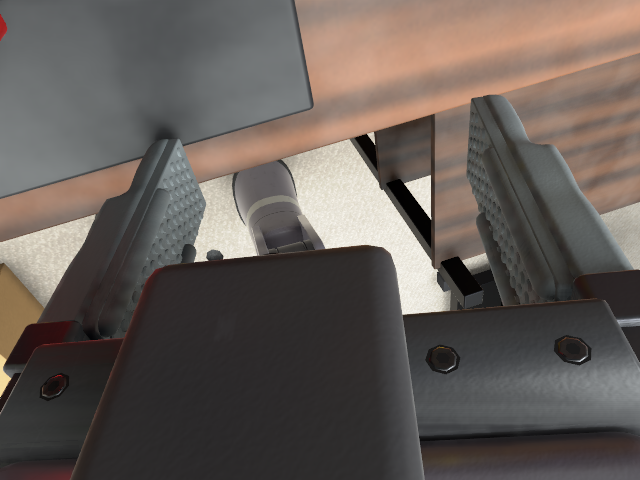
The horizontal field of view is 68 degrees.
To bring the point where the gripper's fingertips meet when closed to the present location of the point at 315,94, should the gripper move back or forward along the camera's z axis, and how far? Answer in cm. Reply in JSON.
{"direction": "forward", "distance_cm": 8.9}

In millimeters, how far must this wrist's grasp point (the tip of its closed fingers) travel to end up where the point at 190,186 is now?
46

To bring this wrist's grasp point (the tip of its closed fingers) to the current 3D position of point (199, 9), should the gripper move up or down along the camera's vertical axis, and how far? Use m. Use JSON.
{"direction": "up", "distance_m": 0.037}

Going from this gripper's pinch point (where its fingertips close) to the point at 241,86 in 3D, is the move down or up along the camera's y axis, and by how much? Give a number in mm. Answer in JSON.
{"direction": "up", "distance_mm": 21}

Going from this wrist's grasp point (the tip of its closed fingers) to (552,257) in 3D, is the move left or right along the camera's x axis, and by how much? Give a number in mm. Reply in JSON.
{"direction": "right", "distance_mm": 43}

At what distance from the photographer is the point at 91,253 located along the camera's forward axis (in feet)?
0.375

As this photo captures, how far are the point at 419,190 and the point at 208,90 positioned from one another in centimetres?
119.6

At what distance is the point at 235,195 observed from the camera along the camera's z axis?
3.304ft

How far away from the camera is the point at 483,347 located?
6.8 centimetres

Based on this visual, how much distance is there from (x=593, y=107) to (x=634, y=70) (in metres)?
0.048

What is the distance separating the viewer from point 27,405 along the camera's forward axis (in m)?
0.074

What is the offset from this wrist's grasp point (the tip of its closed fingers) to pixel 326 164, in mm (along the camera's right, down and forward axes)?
(14, -158, 1008)

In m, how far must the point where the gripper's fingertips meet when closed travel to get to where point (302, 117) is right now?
0.103

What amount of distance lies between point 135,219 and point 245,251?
1156mm

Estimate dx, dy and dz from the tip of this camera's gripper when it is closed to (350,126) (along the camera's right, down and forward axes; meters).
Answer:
(0.015, -0.035, 0.106)

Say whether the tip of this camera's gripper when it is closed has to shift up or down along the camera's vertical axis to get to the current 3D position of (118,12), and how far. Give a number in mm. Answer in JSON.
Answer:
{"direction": "up", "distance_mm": 34}

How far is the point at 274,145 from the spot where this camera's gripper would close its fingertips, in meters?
0.107

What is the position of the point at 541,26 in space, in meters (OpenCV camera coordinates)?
(0.120, -0.116, 0.255)

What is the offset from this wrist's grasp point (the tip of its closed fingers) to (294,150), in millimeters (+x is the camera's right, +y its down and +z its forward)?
(-16, -22, 106)

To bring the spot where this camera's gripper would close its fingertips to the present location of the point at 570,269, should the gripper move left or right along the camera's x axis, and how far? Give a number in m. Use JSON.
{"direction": "right", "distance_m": 0.045}
